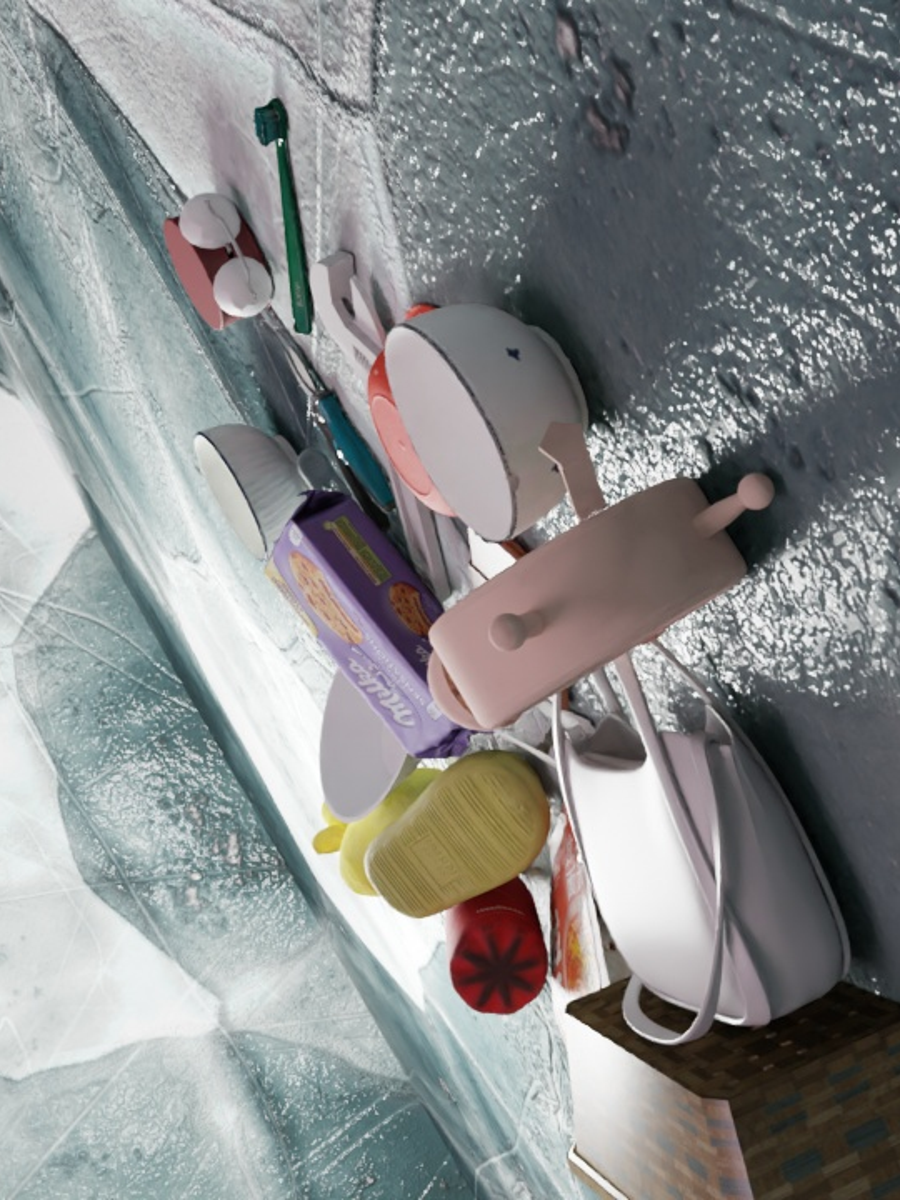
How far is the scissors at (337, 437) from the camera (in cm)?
107.2
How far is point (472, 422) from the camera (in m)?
0.690
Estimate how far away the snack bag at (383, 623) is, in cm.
106.4
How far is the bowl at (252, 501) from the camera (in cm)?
125.9
